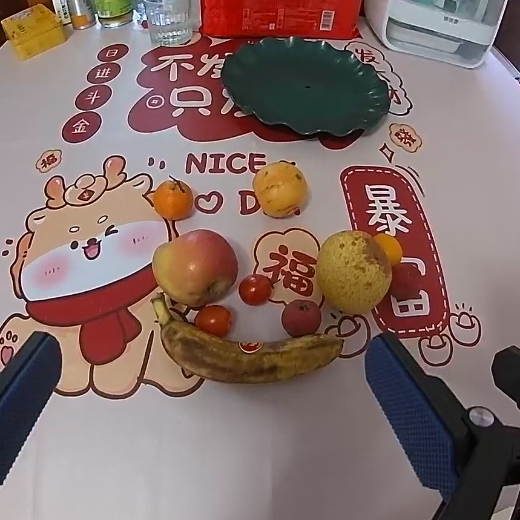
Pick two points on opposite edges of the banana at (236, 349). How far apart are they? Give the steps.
True size ≈ 12.5 cm
Edge pixels: (160, 330), (316, 369)
Apparent size = sqrt((316 - 160)^2 + (369 - 330)^2) = 161 px
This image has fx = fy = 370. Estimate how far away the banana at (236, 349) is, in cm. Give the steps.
Depth = focal length * true size / apparent size = 370 * 12.5 / 161 = 28.7 cm
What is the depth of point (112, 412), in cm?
27.4
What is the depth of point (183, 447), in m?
0.259
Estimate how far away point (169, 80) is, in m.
0.519
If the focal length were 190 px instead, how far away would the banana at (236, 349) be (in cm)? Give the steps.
Depth = focal length * true size / apparent size = 190 * 12.5 / 161 = 14.8 cm
